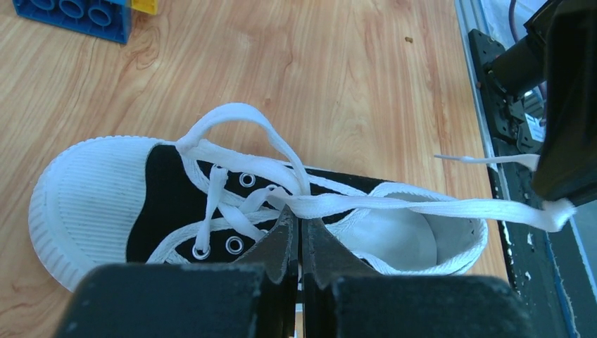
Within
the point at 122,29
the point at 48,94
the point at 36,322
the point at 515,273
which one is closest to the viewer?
the point at 36,322

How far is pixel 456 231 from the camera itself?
18.0 centimetres

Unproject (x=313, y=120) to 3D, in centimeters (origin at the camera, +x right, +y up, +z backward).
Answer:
(0.8, 4.5, -27.0)

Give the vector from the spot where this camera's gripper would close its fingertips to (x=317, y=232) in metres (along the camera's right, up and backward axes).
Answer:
(0.006, -0.003, 0.047)

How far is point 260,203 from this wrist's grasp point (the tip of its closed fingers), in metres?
0.021

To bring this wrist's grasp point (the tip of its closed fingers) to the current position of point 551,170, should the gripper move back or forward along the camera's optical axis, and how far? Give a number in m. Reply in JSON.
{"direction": "back", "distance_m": 0.019}

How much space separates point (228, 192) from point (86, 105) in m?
0.124

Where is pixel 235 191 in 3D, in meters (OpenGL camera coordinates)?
(-0.036, -0.010, -0.158)

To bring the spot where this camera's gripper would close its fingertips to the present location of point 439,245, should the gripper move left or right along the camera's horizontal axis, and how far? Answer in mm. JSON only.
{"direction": "right", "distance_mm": 84}

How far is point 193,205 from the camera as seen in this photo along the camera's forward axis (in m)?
0.155

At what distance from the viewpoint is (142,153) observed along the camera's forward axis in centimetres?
15.9

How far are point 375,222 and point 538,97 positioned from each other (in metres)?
0.436

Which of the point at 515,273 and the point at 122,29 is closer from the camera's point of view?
the point at 122,29

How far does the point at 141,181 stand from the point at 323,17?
275 mm

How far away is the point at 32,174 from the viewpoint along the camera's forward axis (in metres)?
0.170

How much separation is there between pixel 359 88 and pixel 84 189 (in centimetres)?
25.3

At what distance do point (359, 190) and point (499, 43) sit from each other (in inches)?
18.64

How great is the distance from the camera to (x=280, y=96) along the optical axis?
266mm

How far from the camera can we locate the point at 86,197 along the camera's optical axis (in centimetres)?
14.3

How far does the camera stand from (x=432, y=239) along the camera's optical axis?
0.189 meters

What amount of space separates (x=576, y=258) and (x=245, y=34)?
42.9 cm

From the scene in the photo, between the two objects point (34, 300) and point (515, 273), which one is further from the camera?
point (515, 273)

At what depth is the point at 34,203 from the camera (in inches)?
5.45

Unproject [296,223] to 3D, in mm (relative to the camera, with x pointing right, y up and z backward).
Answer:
(-3, -19, -114)

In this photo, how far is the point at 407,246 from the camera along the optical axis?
7.23 inches

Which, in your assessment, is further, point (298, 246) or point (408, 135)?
point (408, 135)

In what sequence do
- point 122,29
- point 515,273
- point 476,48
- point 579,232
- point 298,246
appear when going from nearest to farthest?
point 298,246 → point 122,29 → point 515,273 → point 579,232 → point 476,48
